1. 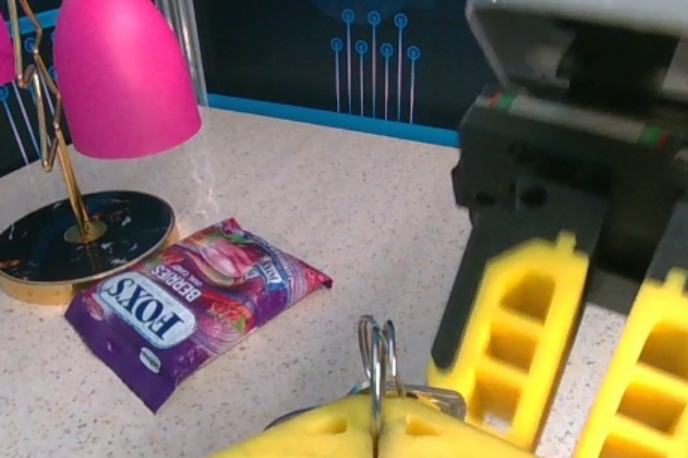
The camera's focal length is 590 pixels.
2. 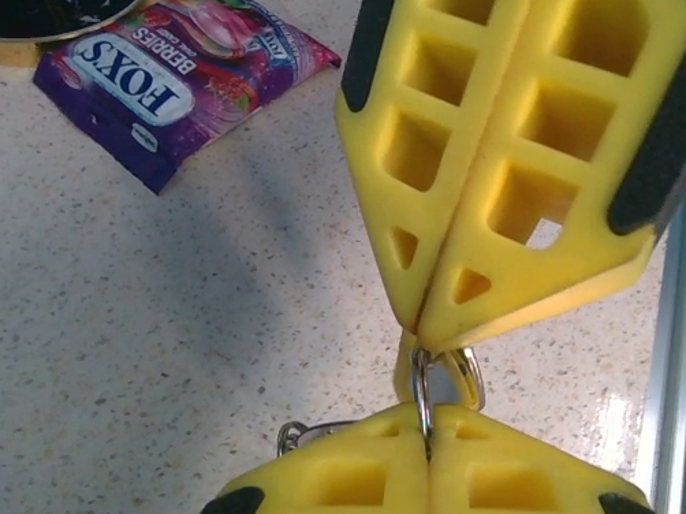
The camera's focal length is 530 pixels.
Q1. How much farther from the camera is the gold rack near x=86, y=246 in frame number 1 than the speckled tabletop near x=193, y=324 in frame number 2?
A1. 8.7 in

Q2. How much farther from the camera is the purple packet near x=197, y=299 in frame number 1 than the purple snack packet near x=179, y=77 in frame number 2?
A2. 3.2 in

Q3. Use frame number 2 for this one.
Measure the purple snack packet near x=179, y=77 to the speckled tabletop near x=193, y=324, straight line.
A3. 6.4 in

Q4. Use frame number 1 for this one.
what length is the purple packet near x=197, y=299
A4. 6.0 in

